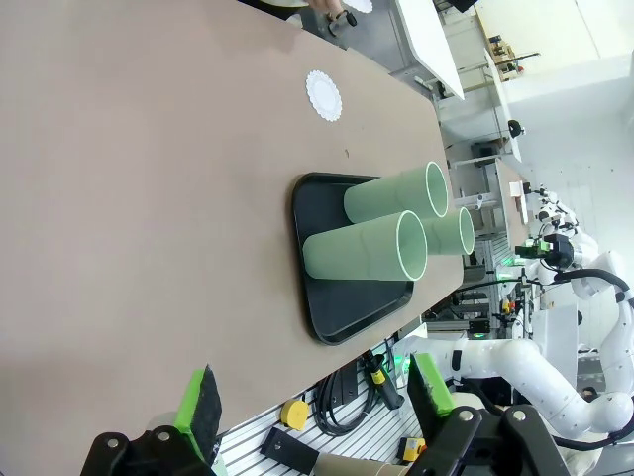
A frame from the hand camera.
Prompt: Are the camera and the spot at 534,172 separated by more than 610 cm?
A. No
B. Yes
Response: A

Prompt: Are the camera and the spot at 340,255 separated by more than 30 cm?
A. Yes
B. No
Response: A

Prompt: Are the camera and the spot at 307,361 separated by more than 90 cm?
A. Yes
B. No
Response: B

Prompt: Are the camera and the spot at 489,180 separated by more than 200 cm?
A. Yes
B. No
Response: A

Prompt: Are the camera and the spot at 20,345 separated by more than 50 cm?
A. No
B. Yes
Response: A

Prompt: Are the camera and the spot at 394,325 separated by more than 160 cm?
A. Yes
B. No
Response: B

